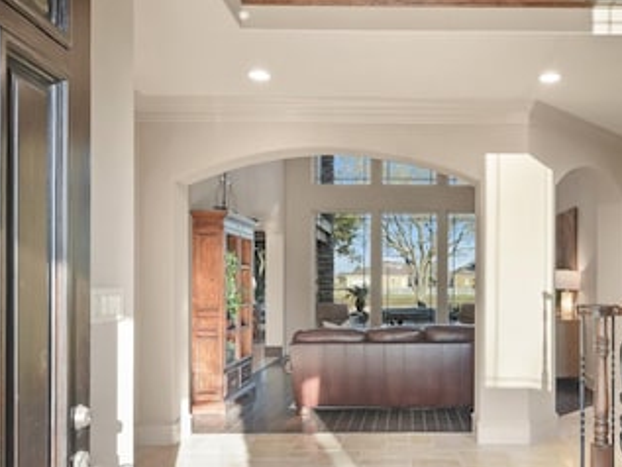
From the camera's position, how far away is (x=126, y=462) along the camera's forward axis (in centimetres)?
228

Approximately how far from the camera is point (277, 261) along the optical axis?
10769 millimetres

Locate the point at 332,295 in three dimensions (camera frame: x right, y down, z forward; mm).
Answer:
(433, 1141, 10934)

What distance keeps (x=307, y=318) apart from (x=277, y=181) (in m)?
2.44

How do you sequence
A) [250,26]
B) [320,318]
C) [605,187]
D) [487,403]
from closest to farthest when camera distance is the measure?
[250,26]
[487,403]
[605,187]
[320,318]

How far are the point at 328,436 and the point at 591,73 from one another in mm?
3627

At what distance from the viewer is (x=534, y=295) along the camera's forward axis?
4.99 metres

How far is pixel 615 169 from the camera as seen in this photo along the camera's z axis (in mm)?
5832

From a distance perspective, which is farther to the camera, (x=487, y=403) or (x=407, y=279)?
(x=407, y=279)

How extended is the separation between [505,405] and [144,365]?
3108 mm

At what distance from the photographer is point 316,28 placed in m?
3.88

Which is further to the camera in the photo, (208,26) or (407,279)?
(407,279)

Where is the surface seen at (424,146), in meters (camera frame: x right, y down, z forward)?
(1.01, -0.75, 5.22)

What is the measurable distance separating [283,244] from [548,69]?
707 centimetres

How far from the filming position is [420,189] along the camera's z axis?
10655mm

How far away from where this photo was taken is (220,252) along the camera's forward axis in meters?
6.60

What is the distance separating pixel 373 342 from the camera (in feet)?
19.6

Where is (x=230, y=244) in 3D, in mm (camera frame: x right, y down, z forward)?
(-894, 151, 7313)

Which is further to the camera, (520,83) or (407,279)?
(407,279)

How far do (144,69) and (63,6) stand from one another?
356 cm

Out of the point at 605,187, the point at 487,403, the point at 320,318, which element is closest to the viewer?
the point at 487,403

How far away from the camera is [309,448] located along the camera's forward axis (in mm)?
4838

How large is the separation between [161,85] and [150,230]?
1221 mm
